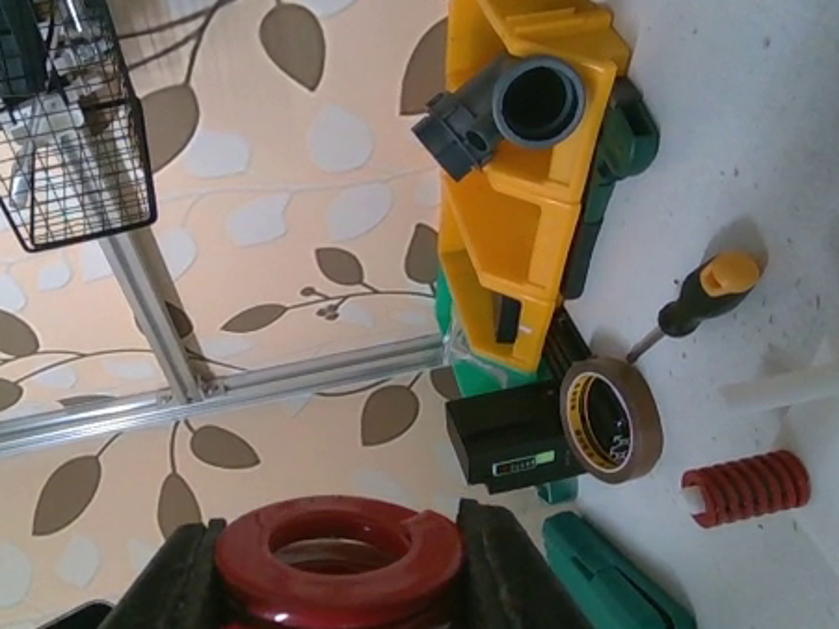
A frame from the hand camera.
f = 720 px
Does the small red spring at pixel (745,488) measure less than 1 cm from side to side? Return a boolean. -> False
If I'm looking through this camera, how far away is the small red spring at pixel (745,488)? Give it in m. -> About 0.353 m.
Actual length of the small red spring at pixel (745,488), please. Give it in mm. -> About 55 mm.
